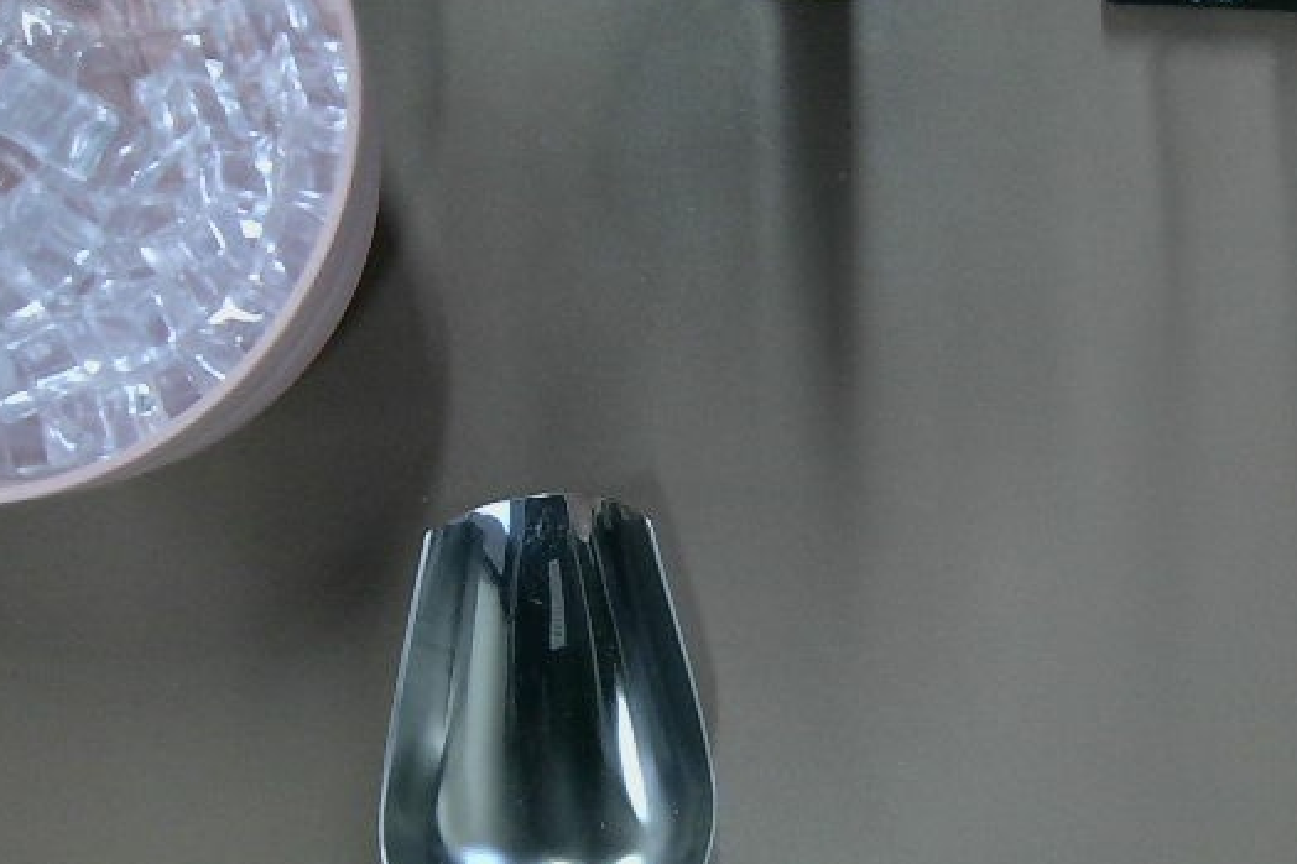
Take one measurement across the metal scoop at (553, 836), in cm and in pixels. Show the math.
Real size: about 9.7 cm
Opposite edges: (382, 836), (711, 836)
Size in the image = 711 - 382 = 329 px
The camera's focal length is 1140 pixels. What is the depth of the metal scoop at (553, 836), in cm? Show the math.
Distance = focal length * real size / size in the image = 1140 * 9.7 / 329 = 33.6 cm
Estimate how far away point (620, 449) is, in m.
0.379
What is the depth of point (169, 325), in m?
0.313
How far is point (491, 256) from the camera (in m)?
0.379
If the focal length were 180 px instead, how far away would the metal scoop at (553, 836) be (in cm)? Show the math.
Distance = focal length * real size / size in the image = 180 * 9.7 / 329 = 5.3 cm
